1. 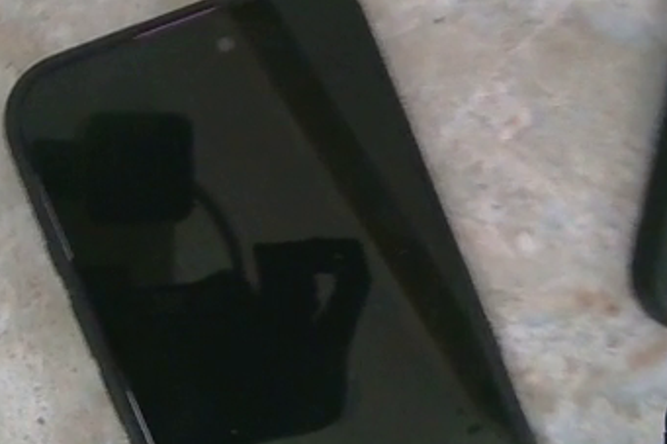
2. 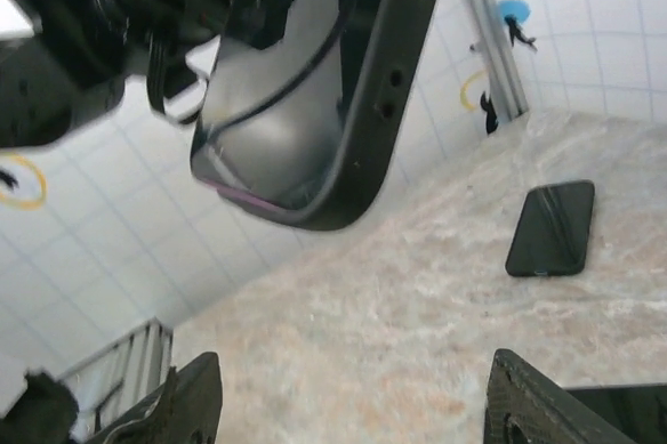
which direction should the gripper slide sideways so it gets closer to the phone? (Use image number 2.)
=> Right
